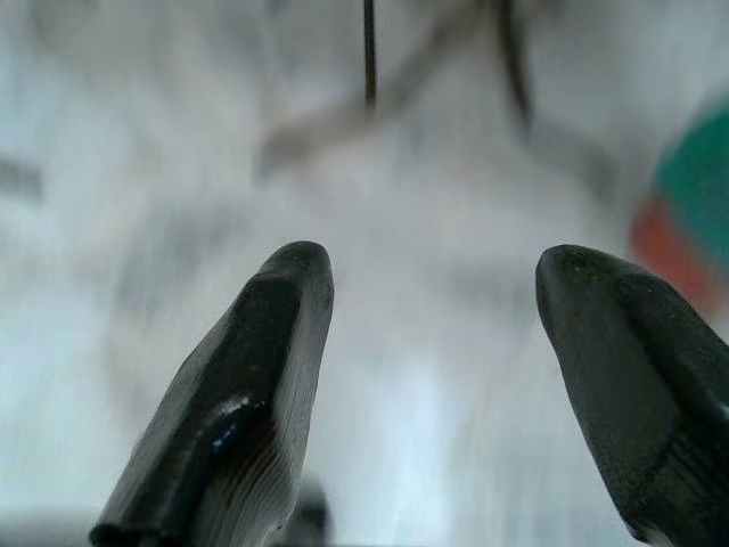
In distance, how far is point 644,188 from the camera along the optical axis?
0.818 meters

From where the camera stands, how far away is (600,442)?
0.072 m

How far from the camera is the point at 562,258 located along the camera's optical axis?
0.088m

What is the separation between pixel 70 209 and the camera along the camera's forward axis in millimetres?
832

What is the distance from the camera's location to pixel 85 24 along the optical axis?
0.914m

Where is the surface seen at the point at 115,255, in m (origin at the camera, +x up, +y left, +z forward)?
(0.021, 0.443, 0.816)

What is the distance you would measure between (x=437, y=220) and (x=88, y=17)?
2.643 feet

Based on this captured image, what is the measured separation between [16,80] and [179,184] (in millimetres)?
399

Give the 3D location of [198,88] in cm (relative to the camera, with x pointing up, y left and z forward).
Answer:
(34.0, 31.5, 87.0)

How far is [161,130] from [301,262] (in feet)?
2.949

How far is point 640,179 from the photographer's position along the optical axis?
82.0cm

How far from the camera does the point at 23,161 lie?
85.4cm

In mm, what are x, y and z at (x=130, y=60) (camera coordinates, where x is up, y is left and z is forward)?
(403, 457, 892)

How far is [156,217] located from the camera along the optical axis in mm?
825

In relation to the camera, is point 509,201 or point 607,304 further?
point 509,201

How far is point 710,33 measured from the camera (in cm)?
80.0

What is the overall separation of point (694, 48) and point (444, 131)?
0.452 metres

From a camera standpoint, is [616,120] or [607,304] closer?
[607,304]

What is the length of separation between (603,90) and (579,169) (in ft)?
0.493

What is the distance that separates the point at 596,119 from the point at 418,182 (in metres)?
0.344

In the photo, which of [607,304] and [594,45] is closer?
[607,304]
